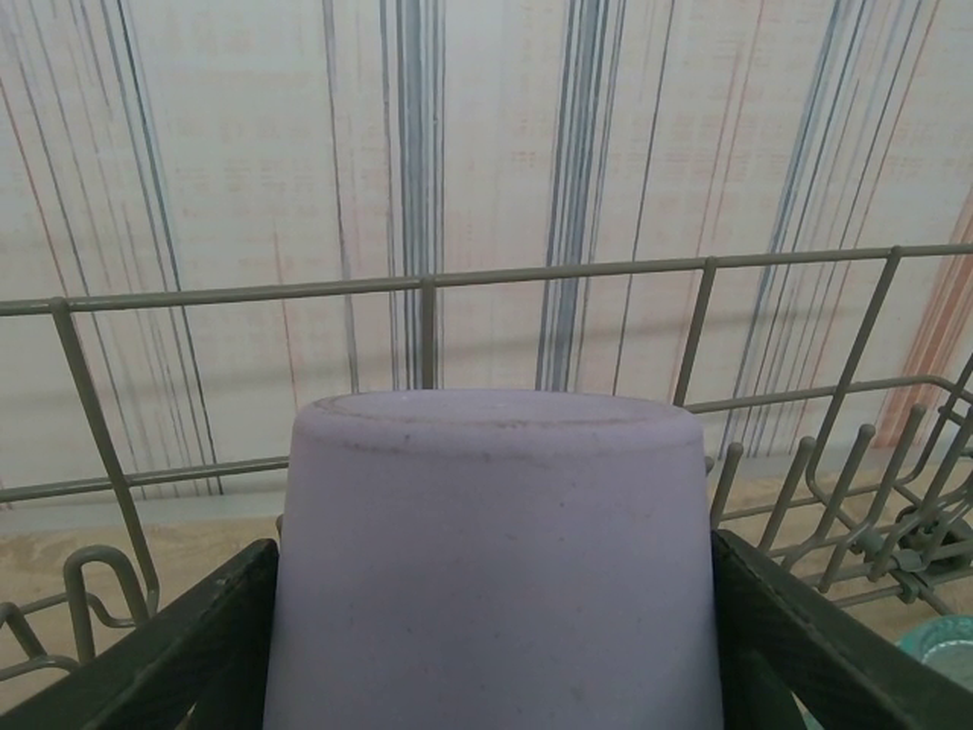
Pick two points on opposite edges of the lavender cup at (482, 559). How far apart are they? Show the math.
True size: about 5.5 cm
Opposite edges: (280, 559), (710, 559)
Size in the image = 710 - 280 = 430 px
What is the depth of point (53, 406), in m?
0.33
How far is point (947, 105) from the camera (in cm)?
32.4
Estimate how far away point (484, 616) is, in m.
0.06
